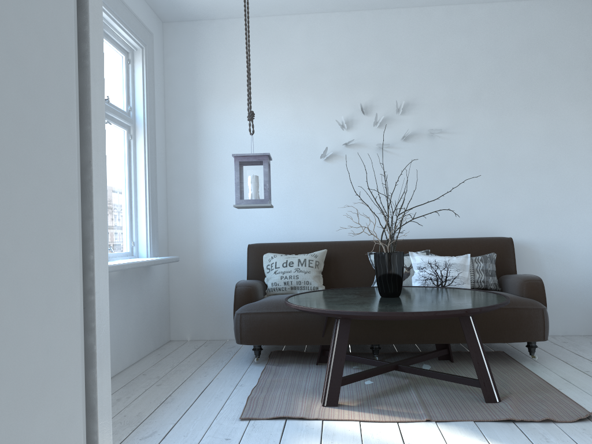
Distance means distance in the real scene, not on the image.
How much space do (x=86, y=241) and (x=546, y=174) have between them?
4.31m

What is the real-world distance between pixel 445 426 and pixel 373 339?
1104 millimetres

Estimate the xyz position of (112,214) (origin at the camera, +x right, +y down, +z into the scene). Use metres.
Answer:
(-1.29, -0.12, 3.59)

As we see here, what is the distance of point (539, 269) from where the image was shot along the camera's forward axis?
14.0 feet

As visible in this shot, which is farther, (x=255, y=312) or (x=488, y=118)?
(x=488, y=118)

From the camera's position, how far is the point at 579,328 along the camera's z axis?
13.9 feet

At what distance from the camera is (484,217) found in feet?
14.1

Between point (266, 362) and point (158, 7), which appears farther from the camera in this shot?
point (158, 7)

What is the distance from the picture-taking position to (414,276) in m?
3.84

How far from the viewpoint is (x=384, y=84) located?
439 cm

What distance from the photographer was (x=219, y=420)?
2483 mm

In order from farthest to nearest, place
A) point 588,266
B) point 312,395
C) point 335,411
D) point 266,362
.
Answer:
point 588,266 > point 266,362 > point 312,395 > point 335,411

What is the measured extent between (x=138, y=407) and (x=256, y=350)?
1.03m

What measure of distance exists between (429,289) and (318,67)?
7.10 ft

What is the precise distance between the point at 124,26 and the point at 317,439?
2959mm

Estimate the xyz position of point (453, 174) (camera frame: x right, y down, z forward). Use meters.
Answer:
(1.33, -0.48, 4.33)

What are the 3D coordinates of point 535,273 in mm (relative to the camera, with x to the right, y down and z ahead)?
(1992, 353, 4272)

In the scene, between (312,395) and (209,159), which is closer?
(312,395)

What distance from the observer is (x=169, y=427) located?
94.6 inches

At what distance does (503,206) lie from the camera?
430 centimetres

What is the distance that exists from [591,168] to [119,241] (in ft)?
12.5

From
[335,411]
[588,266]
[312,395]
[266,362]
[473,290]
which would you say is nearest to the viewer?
[335,411]

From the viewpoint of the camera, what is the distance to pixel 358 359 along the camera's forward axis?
10.7 ft
